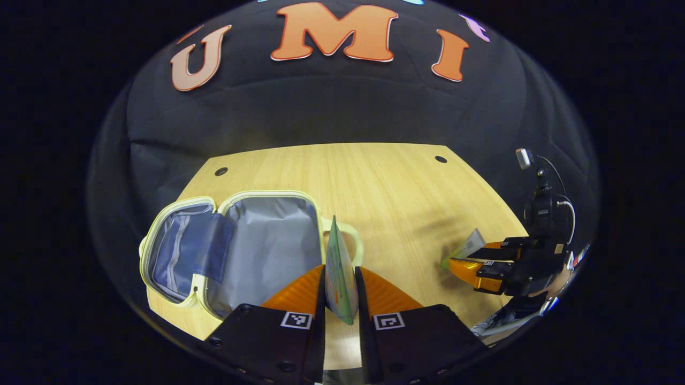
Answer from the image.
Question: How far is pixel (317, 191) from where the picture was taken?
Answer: 45.2 cm

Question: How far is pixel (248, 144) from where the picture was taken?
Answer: 56.8 cm

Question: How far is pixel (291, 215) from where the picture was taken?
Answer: 37.4 cm

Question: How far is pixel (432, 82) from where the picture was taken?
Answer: 43.1 cm

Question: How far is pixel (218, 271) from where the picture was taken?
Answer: 24.1 cm

